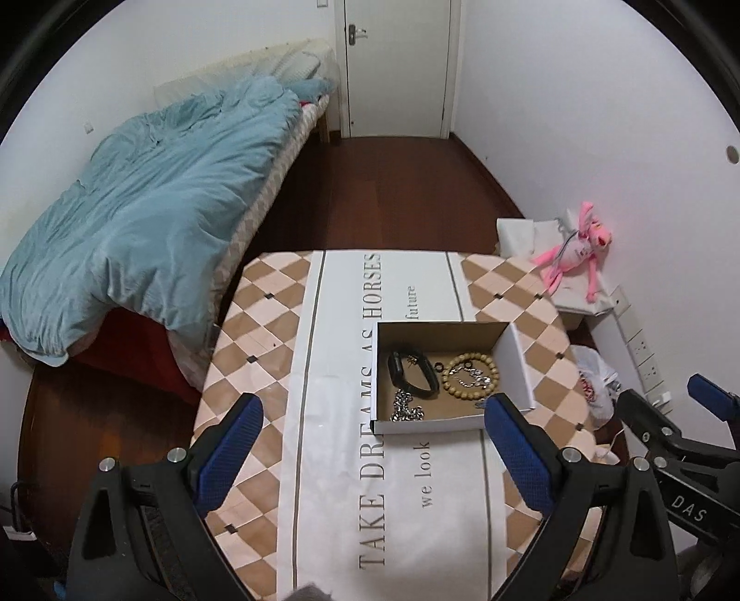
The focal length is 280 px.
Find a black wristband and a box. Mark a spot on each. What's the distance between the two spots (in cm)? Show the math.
Black wristband: at (399, 380), depth ≈ 34.6 cm
Box: at (440, 341), depth ≈ 36.8 cm
Difference in the image plane ≈ 7.3 cm
Depth difference = 36.8 - 34.6 = 2.2 cm
Total distance = √(difference in the image plane² + depth difference²) = √(7.3² + 2.2²) = 7.6 cm
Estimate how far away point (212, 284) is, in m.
0.490
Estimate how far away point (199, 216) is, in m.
0.419
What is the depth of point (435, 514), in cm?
26.2
